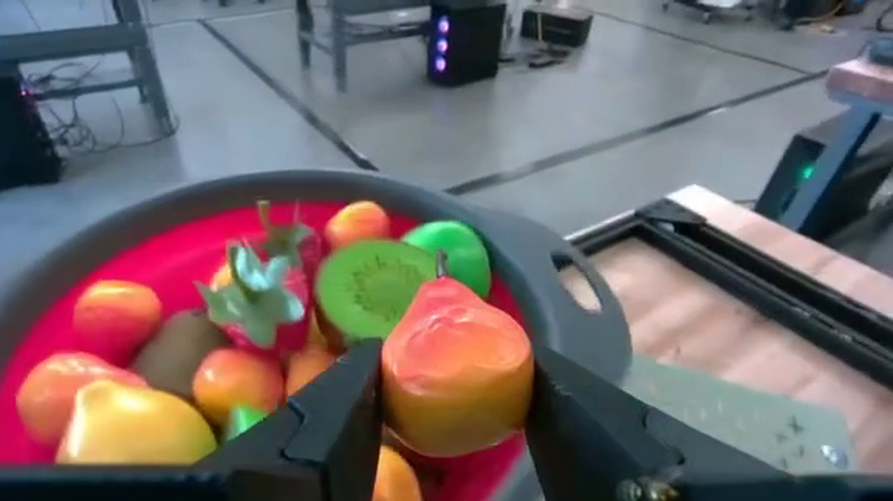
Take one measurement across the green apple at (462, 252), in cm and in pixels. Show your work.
Physical size ≈ 3.5 cm
Endpoints: (423, 224), (490, 273)
Size in the image = √((490 − 423)² + (273 − 224)²) = 83 px
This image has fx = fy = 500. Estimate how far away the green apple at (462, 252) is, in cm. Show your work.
Distance from the camera = focal length × physical size / size in the image = 500 × 3.5 / 83 = 21.1 cm
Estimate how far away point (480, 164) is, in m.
2.589
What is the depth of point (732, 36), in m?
4.548
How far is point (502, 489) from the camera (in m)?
0.132
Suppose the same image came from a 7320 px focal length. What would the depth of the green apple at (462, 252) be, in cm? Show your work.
Distance from the camera = focal length × physical size / size in the image = 7320 × 3.5 / 83 = 308.7 cm
